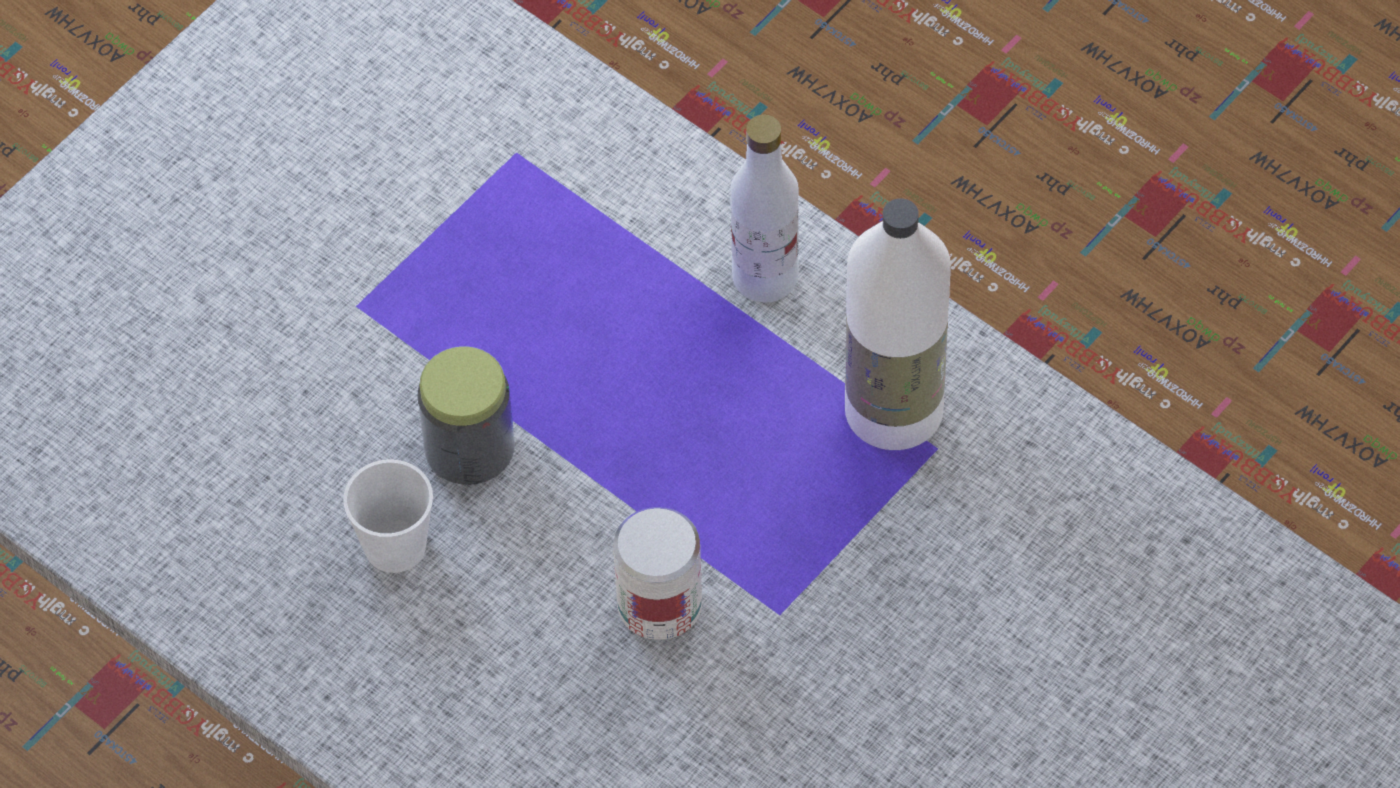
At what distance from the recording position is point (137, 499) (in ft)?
13.726

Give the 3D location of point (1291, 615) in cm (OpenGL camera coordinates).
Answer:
(51.2, -19.2, -410.2)

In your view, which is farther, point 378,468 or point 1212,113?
point 1212,113

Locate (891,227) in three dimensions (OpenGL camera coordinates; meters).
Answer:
(0.160, 0.139, -3.950)

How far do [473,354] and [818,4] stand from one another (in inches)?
54.77

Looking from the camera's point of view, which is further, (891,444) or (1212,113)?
(1212,113)

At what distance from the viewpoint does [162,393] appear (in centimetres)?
424.1

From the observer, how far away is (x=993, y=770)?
4.028 meters

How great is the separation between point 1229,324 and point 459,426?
1.332m

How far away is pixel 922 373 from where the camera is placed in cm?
409.7

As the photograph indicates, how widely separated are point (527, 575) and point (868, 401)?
0.335 m

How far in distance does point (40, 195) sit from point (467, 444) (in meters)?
0.520

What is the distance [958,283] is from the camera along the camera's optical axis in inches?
204.96

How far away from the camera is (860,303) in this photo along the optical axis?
402.0 cm

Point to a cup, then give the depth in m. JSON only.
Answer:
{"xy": [390, 513], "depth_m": 4.156}

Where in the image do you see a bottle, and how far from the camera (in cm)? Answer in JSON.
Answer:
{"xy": [896, 330], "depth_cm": 402.8}

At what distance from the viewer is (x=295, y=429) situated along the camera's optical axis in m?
4.219

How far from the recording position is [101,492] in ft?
13.741
